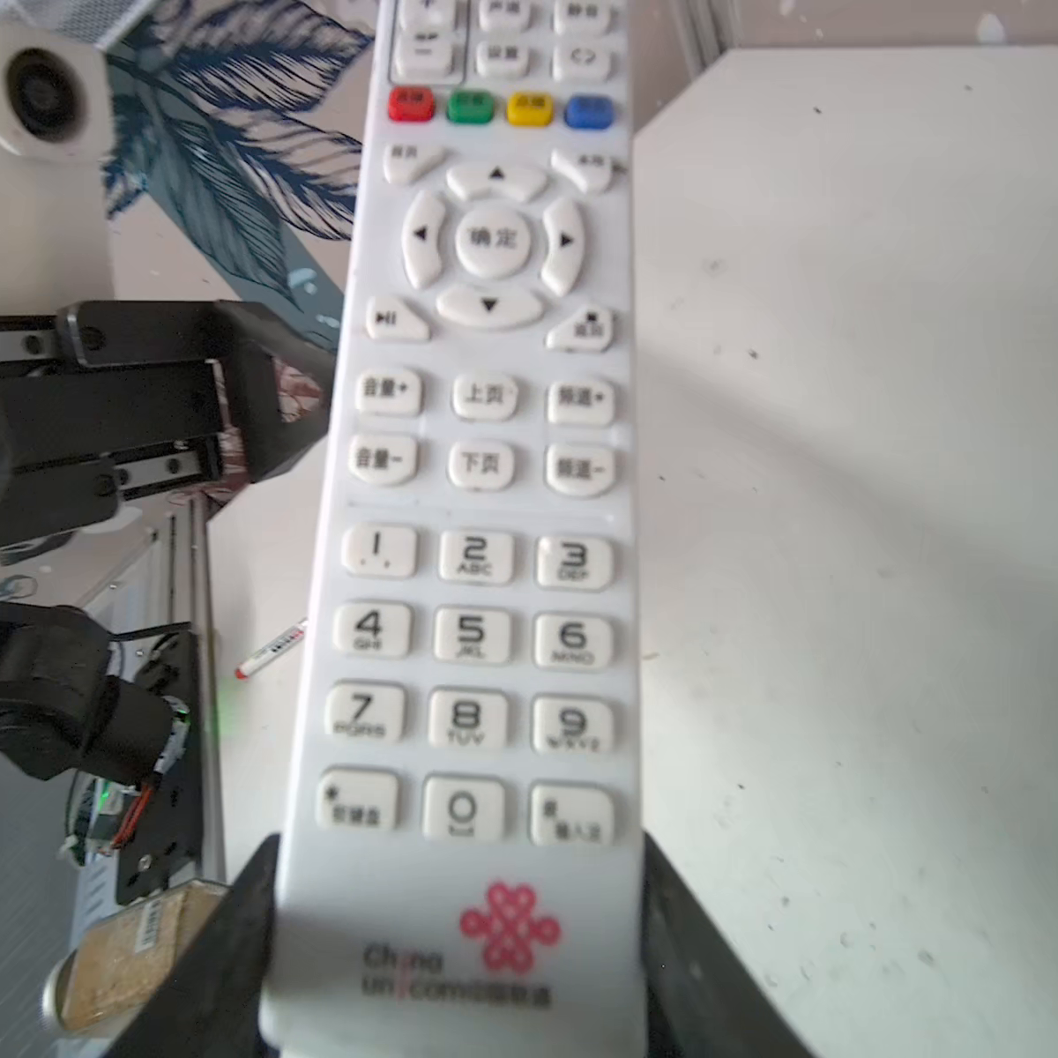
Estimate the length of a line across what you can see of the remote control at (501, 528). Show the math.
Real size ≈ 4.6 cm
Opposite edges: (318, 528), (634, 528)
Apparent size = 634 - 318 = 316 px
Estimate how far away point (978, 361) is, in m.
0.29
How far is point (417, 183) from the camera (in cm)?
10.2
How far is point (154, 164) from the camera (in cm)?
53.6
